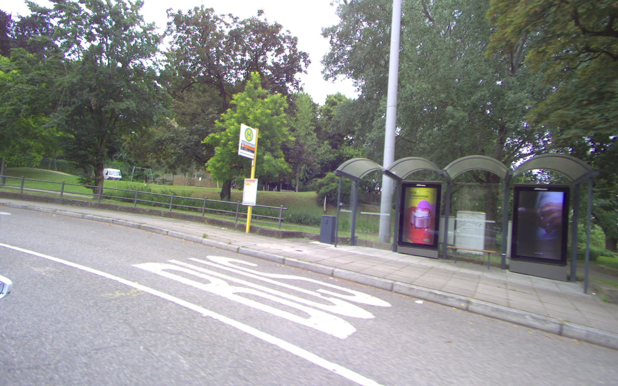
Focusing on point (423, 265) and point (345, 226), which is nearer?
point (423, 265)

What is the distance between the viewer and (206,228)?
10.7 m

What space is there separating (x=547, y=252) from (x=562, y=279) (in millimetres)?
681

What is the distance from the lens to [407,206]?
32.6 ft

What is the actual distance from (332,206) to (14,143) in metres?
24.0

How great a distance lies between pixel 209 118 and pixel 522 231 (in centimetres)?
1909

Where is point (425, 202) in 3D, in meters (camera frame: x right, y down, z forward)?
(3.50, 0.02, 9.70)

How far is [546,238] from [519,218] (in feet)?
2.54

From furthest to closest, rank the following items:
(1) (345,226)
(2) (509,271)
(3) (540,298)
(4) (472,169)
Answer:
(1) (345,226) → (4) (472,169) → (2) (509,271) → (3) (540,298)

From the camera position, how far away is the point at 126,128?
18349mm

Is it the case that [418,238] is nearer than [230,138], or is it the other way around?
[418,238]

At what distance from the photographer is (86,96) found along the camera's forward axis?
1423 cm

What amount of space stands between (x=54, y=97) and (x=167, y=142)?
839 centimetres

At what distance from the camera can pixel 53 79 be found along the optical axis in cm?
1414

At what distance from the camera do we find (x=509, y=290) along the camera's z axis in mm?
6100

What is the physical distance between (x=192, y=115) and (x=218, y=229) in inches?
621

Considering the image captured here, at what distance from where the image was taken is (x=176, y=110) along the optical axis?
2290 centimetres

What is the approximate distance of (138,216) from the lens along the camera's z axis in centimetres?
1238

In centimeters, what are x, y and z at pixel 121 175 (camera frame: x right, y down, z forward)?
(-3550, -477, 5964)

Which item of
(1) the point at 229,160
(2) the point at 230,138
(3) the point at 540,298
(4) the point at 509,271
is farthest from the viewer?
(1) the point at 229,160

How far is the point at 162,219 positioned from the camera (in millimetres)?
12186

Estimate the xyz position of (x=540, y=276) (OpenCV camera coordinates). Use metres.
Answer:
(5.90, 1.84, 8.13)

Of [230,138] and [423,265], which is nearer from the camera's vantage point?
[423,265]
